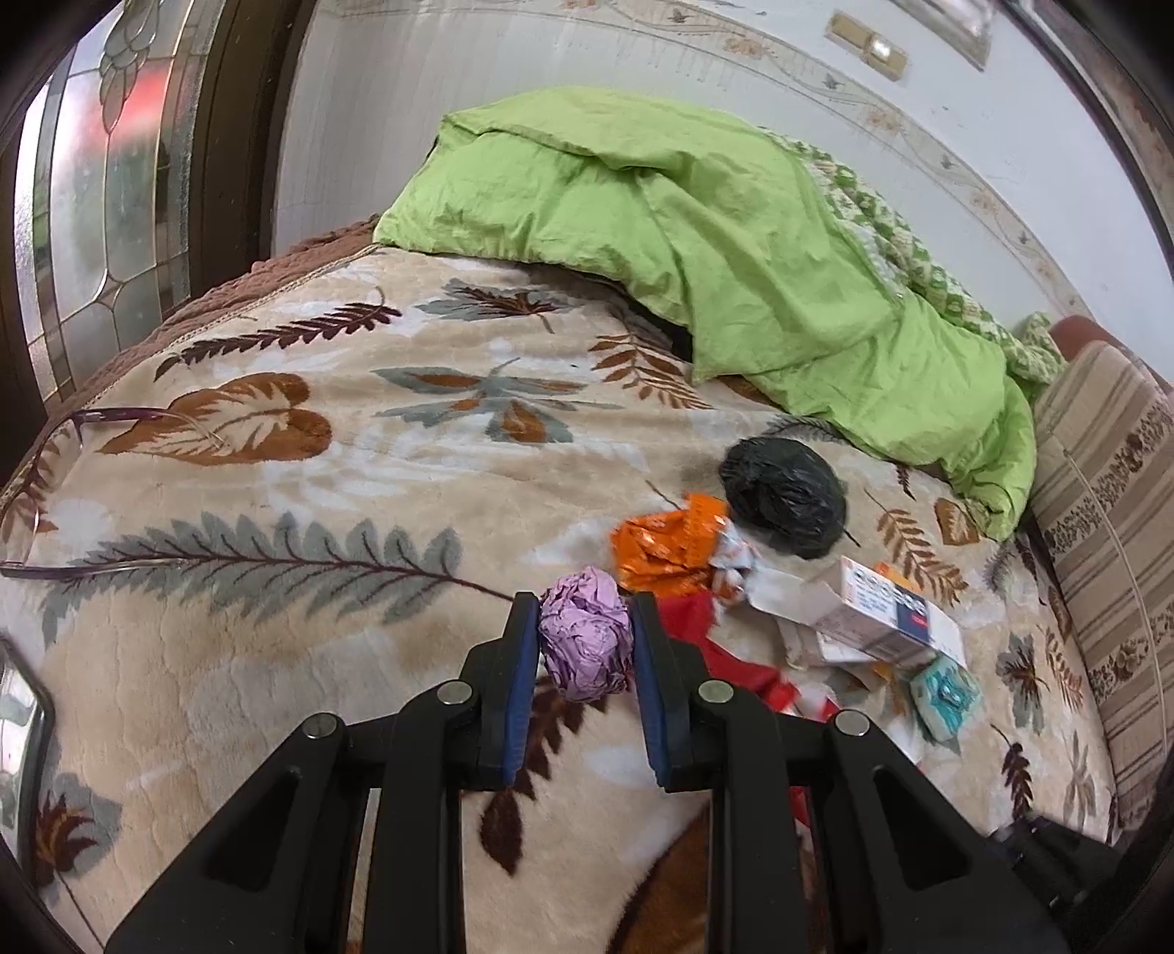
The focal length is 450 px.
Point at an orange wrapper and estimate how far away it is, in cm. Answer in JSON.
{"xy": [662, 551], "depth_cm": 21.4}
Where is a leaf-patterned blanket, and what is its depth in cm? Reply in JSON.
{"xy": [397, 445], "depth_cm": 25.8}
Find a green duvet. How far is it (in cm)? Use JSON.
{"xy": [735, 230], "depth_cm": 41.0}
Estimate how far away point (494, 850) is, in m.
0.121
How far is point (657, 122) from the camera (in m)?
0.408
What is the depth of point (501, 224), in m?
0.450
